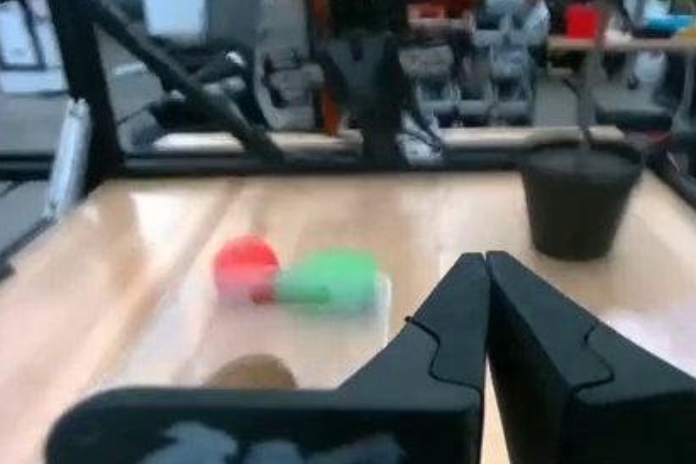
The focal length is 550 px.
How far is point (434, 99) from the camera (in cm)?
226.2
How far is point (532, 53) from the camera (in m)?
2.24
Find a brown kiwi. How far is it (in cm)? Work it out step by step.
Location: (259, 371)
Opposite edges: (215, 371), (290, 371)
Size in pixels = 290 - 215 = 75 px
Physical size ≈ 4.7 cm
Depth = focal length · physical size / size in pixels = 550 · 4.7 / 75 = 34.5 cm
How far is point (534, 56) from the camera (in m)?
2.24
